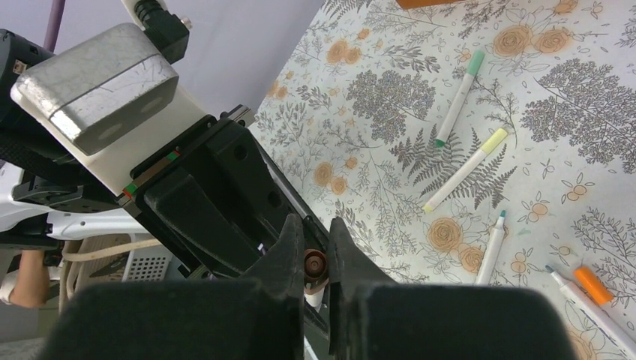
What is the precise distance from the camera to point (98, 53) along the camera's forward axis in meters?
0.105

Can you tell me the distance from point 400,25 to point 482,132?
0.729 ft

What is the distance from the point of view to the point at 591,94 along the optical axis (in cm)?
31.2

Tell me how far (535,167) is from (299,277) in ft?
1.105

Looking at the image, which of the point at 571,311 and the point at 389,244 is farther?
the point at 389,244

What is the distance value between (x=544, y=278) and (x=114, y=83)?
0.363 meters

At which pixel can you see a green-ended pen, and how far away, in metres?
(460,98), 0.390 metres

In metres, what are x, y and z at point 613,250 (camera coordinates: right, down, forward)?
(0.252, 0.057, 0.277)

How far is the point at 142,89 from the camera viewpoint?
0.362ft

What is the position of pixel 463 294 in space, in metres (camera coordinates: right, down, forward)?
(0.015, 0.011, 0.033)

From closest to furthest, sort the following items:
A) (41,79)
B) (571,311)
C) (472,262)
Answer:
1. (41,79)
2. (571,311)
3. (472,262)

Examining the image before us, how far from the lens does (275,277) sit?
78 millimetres

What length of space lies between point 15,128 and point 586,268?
16.28 inches

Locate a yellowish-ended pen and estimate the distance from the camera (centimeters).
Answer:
[465,169], 36.6 centimeters

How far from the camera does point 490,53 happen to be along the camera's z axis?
1.268ft

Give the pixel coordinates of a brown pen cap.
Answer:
(315, 264)

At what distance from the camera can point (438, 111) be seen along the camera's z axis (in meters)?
0.415

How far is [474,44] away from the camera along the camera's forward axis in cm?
40.2

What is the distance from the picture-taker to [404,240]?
40.5cm

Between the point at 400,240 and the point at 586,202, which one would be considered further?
the point at 400,240
